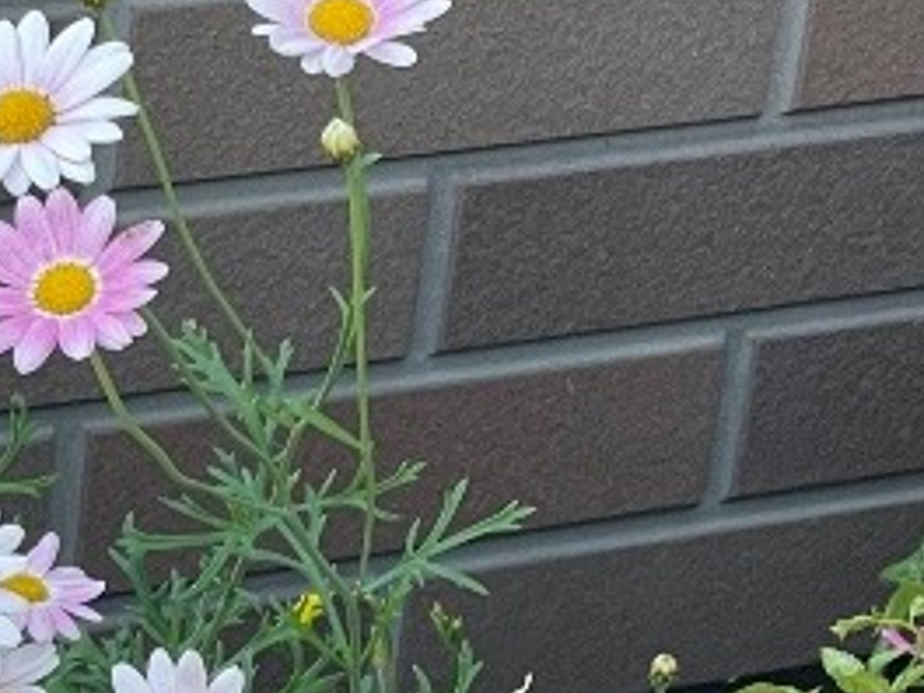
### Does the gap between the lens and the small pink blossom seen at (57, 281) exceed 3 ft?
Yes

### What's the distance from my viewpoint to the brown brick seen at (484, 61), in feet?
6.4

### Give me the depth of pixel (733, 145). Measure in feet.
6.7

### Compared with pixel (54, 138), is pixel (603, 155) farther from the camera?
Yes

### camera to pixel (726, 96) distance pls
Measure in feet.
6.6

